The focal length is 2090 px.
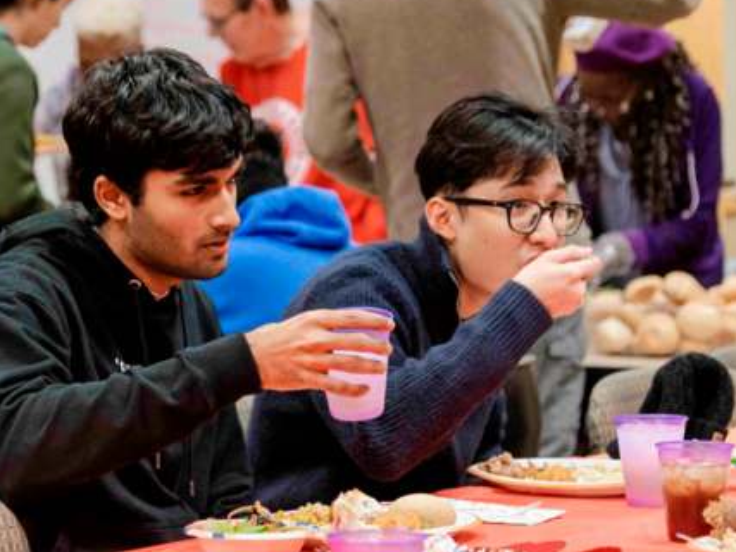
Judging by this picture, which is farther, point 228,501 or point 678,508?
point 228,501

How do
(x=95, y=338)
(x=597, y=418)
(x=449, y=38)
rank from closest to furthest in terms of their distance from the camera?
(x=95, y=338) < (x=597, y=418) < (x=449, y=38)

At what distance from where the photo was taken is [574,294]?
281 cm

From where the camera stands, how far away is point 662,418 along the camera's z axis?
267 centimetres

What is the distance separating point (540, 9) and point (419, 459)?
1.82 metres

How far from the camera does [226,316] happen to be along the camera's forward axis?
13.5 feet

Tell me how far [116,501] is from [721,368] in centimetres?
92

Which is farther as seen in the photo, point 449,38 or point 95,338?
point 449,38

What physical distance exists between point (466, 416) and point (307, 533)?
1.87 ft

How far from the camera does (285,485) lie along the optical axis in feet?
9.55

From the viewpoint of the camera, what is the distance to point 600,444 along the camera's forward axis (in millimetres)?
3401

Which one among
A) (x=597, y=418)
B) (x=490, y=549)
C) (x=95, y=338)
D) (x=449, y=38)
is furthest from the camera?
(x=449, y=38)

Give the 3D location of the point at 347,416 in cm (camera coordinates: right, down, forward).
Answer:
(-2, 16, 238)

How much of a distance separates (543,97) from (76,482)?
2.17 m

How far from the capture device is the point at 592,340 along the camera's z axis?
206 inches

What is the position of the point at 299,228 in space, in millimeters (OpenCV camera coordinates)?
(-137, -95, 4157)

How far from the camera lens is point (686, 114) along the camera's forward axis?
5.39m

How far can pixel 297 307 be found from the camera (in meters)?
2.94

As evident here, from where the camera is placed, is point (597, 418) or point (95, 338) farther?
point (597, 418)

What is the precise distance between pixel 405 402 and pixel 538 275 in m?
0.25

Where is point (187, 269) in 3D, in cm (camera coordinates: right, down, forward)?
(-23, -1, 269)

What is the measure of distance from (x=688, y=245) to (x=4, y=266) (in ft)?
10.2

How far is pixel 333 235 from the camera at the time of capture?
4.22m
